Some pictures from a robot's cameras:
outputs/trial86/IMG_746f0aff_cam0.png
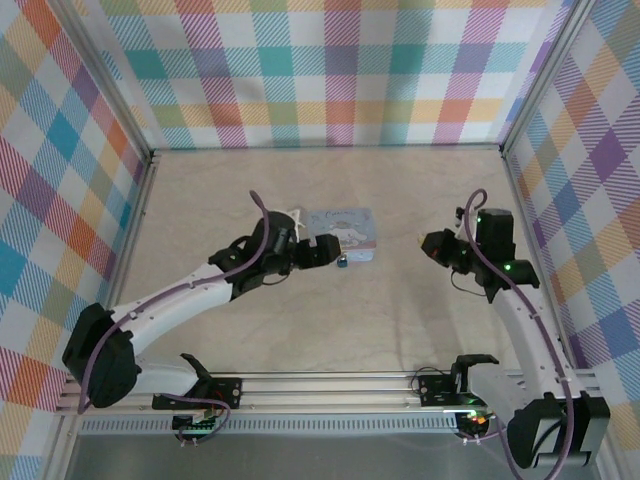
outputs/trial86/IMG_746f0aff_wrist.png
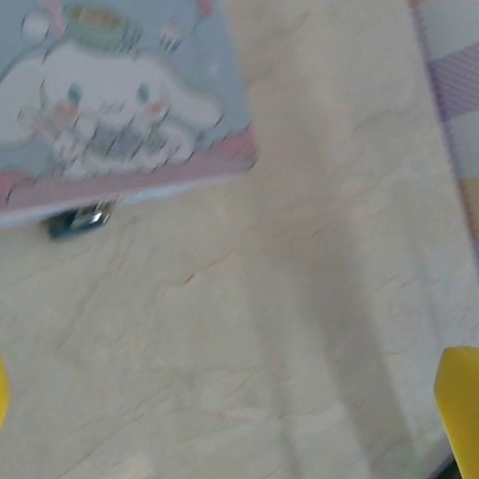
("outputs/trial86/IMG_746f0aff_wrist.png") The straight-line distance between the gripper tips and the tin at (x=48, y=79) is 5.8 inches.
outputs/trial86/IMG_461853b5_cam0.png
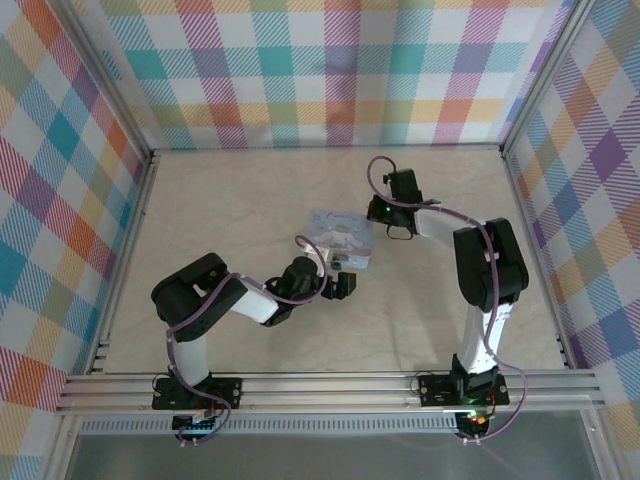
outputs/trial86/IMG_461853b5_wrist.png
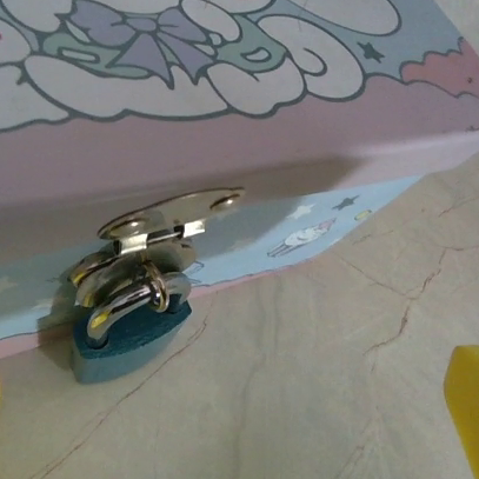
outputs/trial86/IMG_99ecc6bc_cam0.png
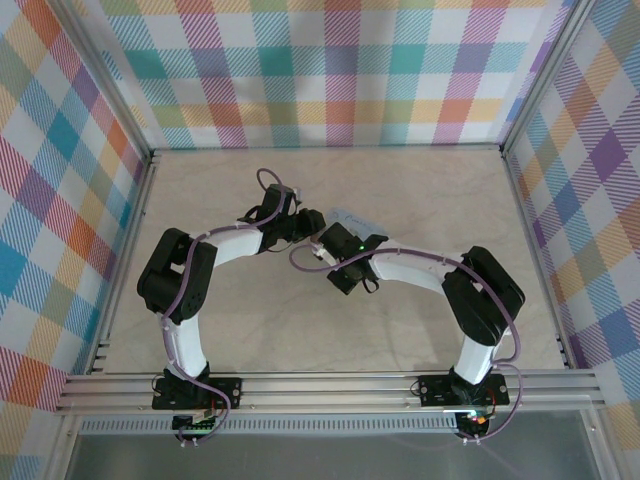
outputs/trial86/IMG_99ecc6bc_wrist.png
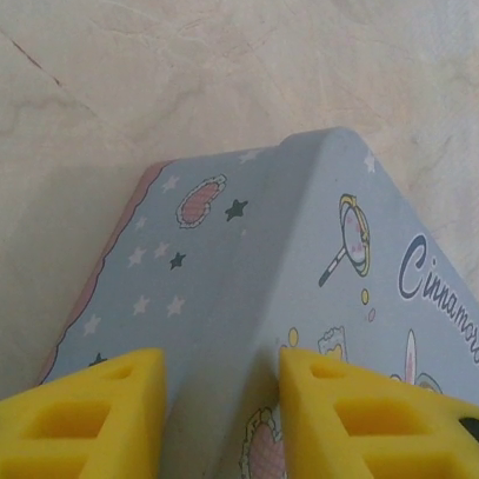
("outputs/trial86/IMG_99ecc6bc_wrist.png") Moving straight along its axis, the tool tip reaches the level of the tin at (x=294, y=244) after 0.6 inches.
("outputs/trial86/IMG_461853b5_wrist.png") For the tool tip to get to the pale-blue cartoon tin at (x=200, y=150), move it 0.1 inches to the left, 2.0 inches up and 0.3 inches back.
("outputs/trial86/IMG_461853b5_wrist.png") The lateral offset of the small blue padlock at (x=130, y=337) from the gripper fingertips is 0.7 inches to the left.
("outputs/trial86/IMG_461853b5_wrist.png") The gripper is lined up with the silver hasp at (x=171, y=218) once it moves 0.3 inches to the left and 1.5 inches up.
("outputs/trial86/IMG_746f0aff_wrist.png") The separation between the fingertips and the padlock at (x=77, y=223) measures 6.2 inches.
